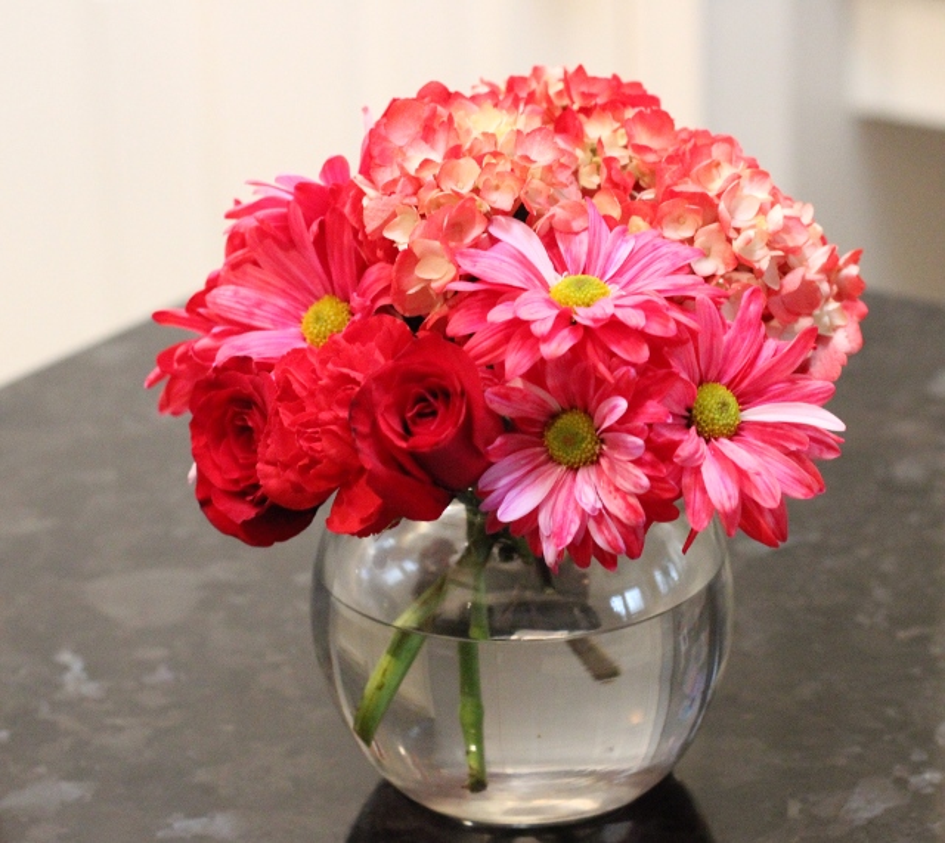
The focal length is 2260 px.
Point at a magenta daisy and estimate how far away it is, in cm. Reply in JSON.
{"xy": [572, 293], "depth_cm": 70.1}
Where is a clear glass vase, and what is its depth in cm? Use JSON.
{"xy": [521, 665], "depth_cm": 77.7}
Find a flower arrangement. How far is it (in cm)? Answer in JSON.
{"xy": [520, 334], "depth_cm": 69.4}
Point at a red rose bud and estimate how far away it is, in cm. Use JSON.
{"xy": [236, 455], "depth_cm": 74.4}
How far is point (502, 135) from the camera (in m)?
0.757
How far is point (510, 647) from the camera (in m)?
0.777
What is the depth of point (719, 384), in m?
0.720
